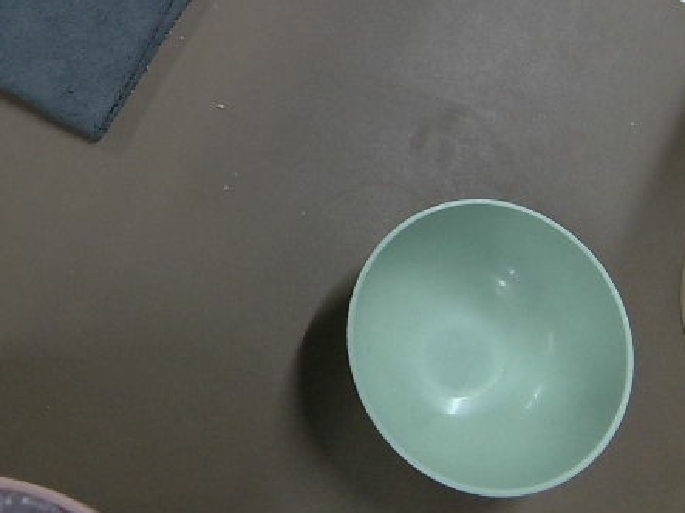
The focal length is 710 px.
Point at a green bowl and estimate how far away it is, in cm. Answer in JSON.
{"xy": [490, 343], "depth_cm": 37.8}
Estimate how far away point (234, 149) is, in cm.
41.5
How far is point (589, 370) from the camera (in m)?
0.347
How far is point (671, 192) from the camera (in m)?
0.419
